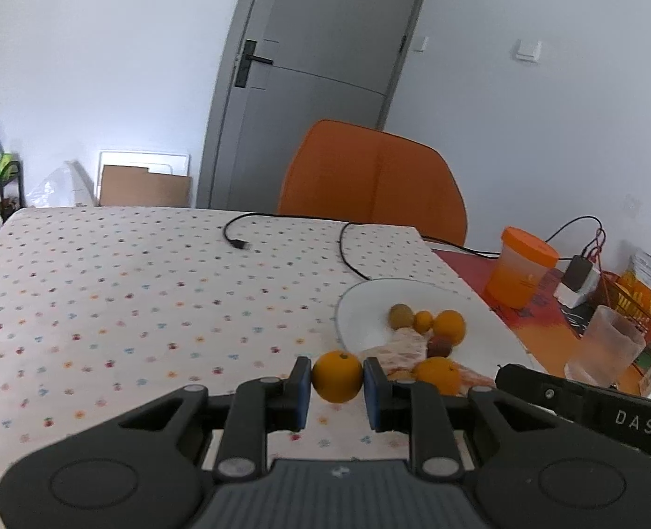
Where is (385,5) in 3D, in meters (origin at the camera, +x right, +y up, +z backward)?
(0.285, 1.320, -1.392)

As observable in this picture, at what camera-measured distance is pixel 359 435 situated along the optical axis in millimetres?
232

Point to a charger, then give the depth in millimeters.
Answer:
(577, 279), 560 millimeters

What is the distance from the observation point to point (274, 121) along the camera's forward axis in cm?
156.8

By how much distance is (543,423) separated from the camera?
0.067 metres

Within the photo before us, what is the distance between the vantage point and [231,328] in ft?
0.992

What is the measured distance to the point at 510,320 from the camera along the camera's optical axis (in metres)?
0.459

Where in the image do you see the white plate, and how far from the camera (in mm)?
(359, 310), 331 mm

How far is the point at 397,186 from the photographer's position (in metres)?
0.817

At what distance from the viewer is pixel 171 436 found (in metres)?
0.066

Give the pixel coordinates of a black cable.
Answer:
[297, 217]

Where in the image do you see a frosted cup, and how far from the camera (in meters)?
(607, 345), 0.299 meters

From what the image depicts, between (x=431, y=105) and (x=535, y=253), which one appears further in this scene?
(x=431, y=105)

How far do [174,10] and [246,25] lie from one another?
35.3 cm

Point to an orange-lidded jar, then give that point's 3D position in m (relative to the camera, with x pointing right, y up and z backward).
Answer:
(523,265), at (0.295, 0.001, -0.462)

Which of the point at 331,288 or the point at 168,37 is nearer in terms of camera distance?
the point at 331,288

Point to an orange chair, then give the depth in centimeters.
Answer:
[371, 177], 79.8 centimeters

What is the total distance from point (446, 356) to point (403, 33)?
5.829 ft

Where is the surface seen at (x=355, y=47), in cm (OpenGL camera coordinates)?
(13.4, 107.8, -148.2)

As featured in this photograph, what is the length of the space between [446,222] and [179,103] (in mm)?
1301

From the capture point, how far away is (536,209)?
0.911 metres

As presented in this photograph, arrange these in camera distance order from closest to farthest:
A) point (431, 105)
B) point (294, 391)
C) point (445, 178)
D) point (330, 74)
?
point (294, 391)
point (445, 178)
point (431, 105)
point (330, 74)

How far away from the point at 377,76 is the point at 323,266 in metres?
1.530
